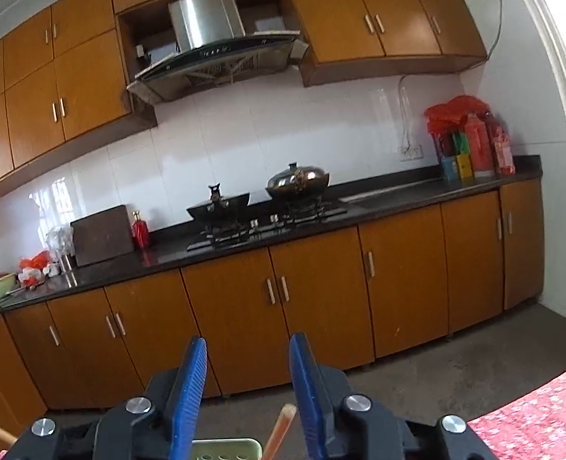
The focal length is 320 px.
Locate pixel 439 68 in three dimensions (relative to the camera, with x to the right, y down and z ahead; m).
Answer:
(0.985, -1.011, 1.656)

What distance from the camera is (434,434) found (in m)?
0.066

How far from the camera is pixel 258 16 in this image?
167.3cm

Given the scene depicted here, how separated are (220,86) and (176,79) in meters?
0.331

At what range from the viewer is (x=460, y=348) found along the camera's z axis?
4.467 ft

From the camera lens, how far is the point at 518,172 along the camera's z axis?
1.370m

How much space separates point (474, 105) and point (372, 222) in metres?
1.115

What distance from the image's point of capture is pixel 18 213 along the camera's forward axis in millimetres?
1704

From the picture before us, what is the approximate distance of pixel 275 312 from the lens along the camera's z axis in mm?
1325

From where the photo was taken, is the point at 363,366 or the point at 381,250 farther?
the point at 363,366

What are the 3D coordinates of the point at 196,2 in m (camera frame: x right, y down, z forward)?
(-0.408, -1.210, 1.341)

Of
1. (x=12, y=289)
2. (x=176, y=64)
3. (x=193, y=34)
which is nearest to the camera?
(x=176, y=64)

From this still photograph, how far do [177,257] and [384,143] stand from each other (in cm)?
133.2

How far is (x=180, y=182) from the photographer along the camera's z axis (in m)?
1.765

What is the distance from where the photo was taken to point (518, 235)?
135.4cm

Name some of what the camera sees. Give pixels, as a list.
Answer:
- chopstick (273, 443)

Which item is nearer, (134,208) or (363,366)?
(363,366)

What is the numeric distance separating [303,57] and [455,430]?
177.9 centimetres
